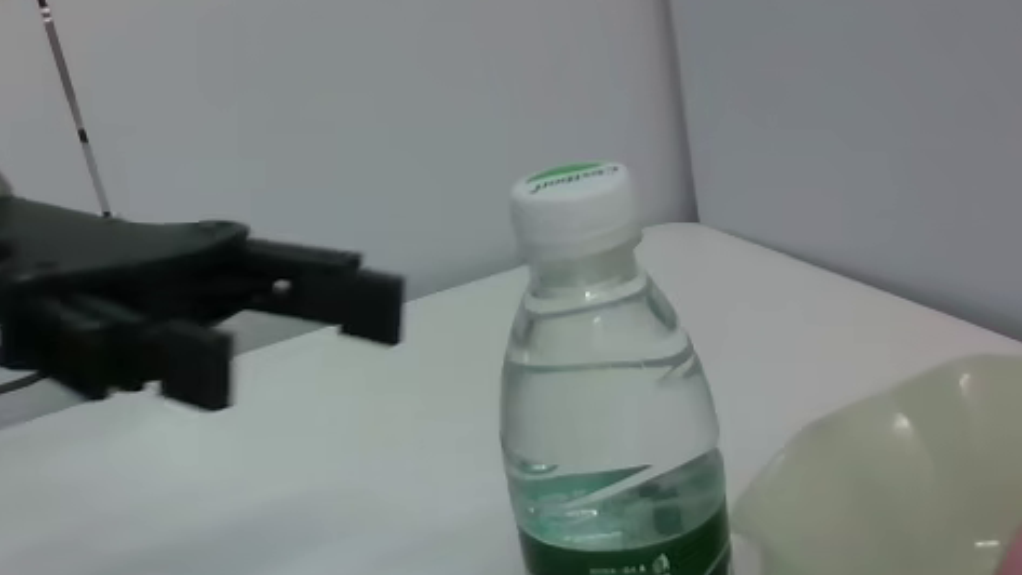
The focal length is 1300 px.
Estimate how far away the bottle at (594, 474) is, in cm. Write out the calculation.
Actual size ~ 5.7 cm
Endpoints: (509, 485), (719, 460)
Size in the image = sqrt((719 - 509)**2 + (485 - 460)**2) = 211 px
Distance from the camera = focal length * actual size / size in the image = 1300 * 5.7 / 211 = 35.1 cm
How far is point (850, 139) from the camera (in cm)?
66.9
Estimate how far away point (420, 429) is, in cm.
63.9
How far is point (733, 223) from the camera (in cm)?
79.5
